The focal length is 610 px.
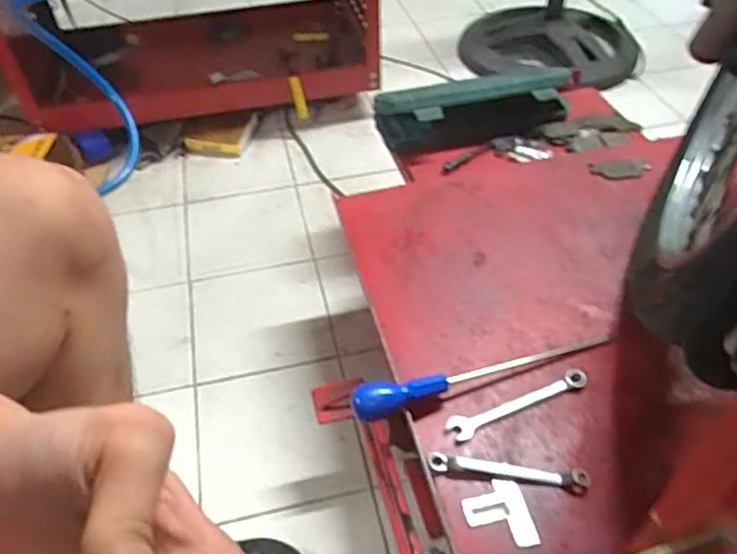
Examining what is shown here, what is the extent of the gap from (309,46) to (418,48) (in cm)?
23.9

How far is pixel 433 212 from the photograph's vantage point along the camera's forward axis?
0.763m

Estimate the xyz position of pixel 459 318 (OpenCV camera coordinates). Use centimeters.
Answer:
(9.8, 4.5, 65.7)

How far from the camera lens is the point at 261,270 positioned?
0.967m

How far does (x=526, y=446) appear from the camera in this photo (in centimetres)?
55.5

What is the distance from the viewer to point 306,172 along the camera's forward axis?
112.7 cm

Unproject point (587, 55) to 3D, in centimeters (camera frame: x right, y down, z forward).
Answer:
(44.1, -44.6, 123.3)

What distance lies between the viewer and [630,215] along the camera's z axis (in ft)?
2.408

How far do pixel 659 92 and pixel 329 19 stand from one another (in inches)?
27.00

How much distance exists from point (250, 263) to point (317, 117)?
0.393 meters

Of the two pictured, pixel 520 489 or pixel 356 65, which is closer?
pixel 520 489

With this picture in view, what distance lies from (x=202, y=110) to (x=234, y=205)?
22.9 cm

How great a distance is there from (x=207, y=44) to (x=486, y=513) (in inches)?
42.67

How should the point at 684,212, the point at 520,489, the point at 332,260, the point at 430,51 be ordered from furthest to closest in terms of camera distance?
the point at 430,51 > the point at 332,260 > the point at 684,212 > the point at 520,489

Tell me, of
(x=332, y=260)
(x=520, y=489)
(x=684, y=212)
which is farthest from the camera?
(x=332, y=260)

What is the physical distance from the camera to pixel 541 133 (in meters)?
0.864

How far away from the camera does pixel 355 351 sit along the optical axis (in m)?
0.858

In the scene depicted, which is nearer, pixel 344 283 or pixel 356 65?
pixel 344 283

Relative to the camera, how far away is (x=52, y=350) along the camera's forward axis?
356mm

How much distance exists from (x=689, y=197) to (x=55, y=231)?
0.607m

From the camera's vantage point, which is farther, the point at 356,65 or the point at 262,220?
the point at 356,65

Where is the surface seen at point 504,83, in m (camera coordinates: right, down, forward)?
(0.183, -0.260, 0.820)

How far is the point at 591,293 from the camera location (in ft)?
2.195
